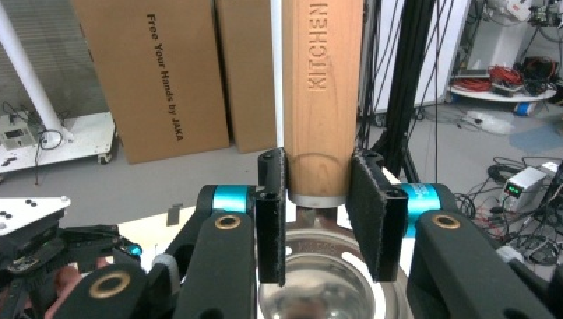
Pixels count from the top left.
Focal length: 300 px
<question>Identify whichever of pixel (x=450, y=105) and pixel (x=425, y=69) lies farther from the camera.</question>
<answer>pixel (x=450, y=105)</answer>
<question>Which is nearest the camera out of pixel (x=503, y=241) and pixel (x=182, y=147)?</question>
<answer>pixel (x=503, y=241)</answer>
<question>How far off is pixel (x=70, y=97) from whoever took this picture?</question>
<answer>approx. 2.35 m</answer>
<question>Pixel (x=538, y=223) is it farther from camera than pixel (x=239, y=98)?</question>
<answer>no</answer>
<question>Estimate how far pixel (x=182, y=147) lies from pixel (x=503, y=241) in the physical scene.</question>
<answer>approx. 1.75 m</answer>
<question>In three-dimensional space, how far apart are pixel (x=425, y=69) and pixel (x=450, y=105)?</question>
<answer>approx. 0.67 m</answer>
